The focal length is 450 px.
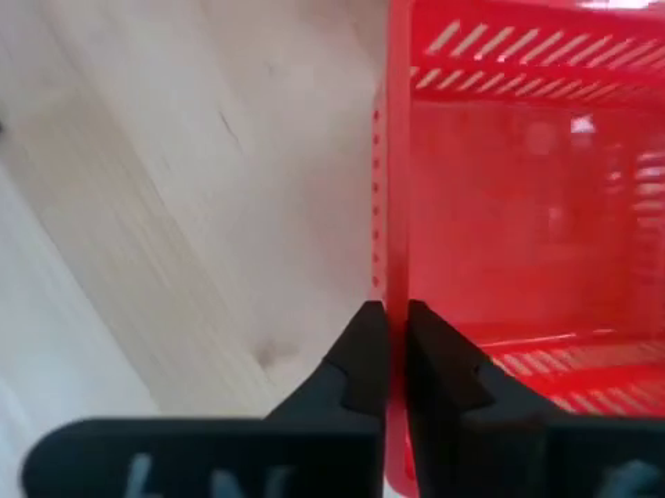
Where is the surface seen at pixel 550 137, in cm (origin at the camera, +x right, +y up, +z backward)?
(9.2, 4.7, -18.5)

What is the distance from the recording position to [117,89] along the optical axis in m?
0.165

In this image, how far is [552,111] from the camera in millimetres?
184

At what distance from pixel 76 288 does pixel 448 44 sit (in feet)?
0.528

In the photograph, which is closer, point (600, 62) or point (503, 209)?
point (600, 62)

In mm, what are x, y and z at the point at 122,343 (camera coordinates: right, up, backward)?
(-83, -38, -181)

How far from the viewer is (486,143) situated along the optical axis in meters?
0.180

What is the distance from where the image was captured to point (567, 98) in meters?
0.178

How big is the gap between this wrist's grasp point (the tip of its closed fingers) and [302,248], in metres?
0.074

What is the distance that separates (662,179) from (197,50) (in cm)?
20.4

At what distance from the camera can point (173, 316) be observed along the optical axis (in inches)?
7.08

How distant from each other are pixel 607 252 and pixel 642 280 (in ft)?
0.075

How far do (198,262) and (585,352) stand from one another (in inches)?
6.54

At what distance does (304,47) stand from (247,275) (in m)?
0.088

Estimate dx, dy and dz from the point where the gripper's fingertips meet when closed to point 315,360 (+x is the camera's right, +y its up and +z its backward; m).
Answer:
(-0.022, -0.028, -0.075)

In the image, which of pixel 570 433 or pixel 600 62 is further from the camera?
pixel 600 62

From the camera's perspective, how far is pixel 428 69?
150 mm

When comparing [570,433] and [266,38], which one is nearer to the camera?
[570,433]

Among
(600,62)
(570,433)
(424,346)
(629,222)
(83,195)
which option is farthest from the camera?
(629,222)

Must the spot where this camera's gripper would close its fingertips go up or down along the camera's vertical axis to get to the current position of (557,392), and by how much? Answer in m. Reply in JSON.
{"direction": "down", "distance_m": 0.036}

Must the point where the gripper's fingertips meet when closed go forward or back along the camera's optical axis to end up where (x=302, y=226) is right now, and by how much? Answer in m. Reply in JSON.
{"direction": "forward", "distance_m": 0.066}

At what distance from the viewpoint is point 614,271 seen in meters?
0.197

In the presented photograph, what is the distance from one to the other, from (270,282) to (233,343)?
29 millimetres

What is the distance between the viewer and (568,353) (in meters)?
0.187

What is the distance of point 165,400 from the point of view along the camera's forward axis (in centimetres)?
18.6

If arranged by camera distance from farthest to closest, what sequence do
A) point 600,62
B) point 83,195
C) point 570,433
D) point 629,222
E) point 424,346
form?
point 629,222, point 83,195, point 600,62, point 424,346, point 570,433

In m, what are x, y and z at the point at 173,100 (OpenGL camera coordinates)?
(-0.058, 0.054, -0.165)
